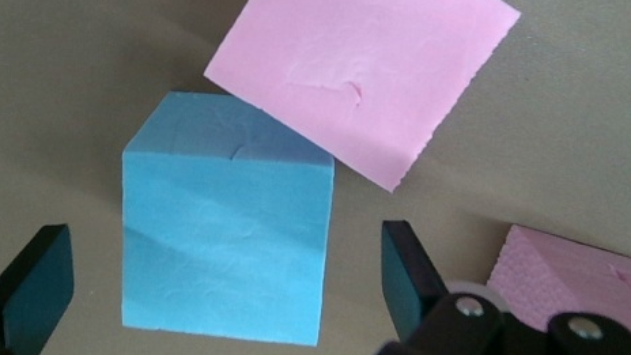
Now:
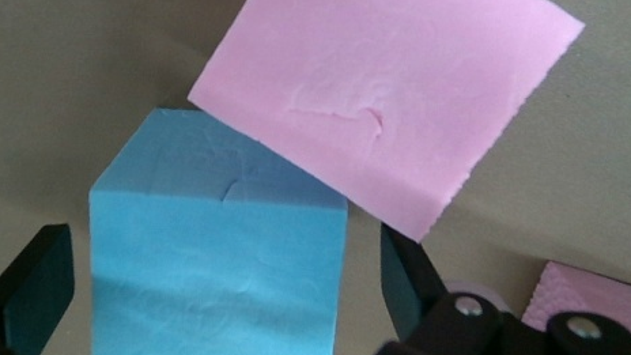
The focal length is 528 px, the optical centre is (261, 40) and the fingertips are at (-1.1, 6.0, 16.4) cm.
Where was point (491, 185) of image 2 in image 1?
[461, 157]
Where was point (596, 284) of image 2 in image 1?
[554, 245]
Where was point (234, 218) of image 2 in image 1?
[241, 174]
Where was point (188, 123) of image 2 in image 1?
[199, 103]
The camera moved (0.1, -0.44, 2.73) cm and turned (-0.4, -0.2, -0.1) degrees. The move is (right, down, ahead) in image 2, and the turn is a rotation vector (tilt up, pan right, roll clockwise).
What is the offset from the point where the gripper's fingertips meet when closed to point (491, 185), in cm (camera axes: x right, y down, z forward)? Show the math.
Match in image 1: (461, 157)
Lens distortion: small
Without the rotation = (461, 157) rotated by (0.4, 0.2, 0.1) degrees = (463, 154)
Parallax in y = 154 - 185 = -31 px
Pixels from centre = 154 - 40 = 114 px
Depth = (focal length * move down - pixels from centre * move ahead) / parallax = (528 * (-0.44) - 114 * 2.73) / (-31) = (-232.32 - 311.22) / (-31) = -543.54 / (-31) = 17.5 cm
Right of the camera = (x - centre x) * depth / focal length = (491 - 261) * 17.5 / 528 = 7.6 cm
Down from the camera = (y - centre y) * depth / focal length = (185 - 40) * 17.5 / 528 = 4.8 cm
Offset = (right, down, depth) - fingertips = (7.6, 4.8, 17.5) - (-1.1, 6.0, 16.4) = (8.7, -1.2, 1.1) cm
Is that point where the fingertips would close? no
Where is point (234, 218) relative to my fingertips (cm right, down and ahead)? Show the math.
Match in image 1: (241, 174)
Lens distortion: small
Without the rotation = (241, 174) rotated by (0.4, 0.2, 0.1) degrees = (243, 170)
Parallax in y = 170 - 218 = -48 px
Pixels from centre = 170 - 40 = 130 px
Depth = (focal length * move down - pixels from centre * move ahead) / parallax = (528 * (-0.44) - 130 * 2.73) / (-48) = (-232.32 - 354.9) / (-48) = -587.22 / (-48) = 12.2 cm
Right of the camera = (x - centre x) * depth / focal length = (234 - 261) * 12.2 / 528 = -0.6 cm
Down from the camera = (y - centre y) * depth / focal length = (218 - 40) * 12.2 / 528 = 4.1 cm
Offset = (right, down, depth) - fingertips = (-0.6, 4.1, 12.2) - (-1.1, 6.0, 16.4) = (0.5, -1.9, -4.2) cm
Is that point where the fingertips would close? no
